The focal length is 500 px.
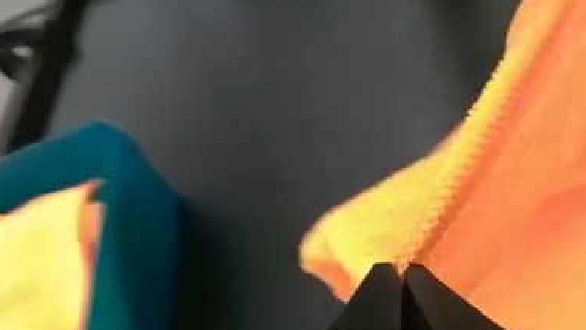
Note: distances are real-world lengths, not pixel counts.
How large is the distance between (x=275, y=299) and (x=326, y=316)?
0.103 feet

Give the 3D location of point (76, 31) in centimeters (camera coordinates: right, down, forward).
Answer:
(-20.4, -12.6, 51.4)

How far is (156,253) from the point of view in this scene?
28.1cm

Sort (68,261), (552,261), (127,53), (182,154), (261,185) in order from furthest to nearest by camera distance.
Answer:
(127,53)
(182,154)
(261,185)
(68,261)
(552,261)

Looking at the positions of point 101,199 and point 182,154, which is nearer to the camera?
point 101,199

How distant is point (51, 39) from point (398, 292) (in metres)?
0.499

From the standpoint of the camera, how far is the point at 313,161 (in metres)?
0.295

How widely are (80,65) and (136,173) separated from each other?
234mm

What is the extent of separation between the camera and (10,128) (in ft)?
1.474

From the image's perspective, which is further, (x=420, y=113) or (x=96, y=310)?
(x=420, y=113)

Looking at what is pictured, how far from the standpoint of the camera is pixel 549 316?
0.624 ft

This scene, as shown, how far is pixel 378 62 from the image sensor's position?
1.025 feet

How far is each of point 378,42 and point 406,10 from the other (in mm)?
29

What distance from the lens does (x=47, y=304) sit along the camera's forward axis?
24.6 cm

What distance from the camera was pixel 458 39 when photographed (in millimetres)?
292

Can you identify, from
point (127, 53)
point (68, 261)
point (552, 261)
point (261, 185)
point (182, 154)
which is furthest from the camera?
point (127, 53)

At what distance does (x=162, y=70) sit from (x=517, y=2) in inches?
10.48

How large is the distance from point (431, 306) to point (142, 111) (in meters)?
0.351

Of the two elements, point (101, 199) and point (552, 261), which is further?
point (101, 199)

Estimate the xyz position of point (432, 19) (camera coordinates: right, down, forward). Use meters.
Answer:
(0.088, -0.091, 0.310)

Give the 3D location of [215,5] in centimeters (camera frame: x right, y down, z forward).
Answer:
(-6.1, -12.9, 42.8)

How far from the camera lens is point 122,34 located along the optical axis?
47.1cm

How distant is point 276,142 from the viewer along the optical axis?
316 millimetres
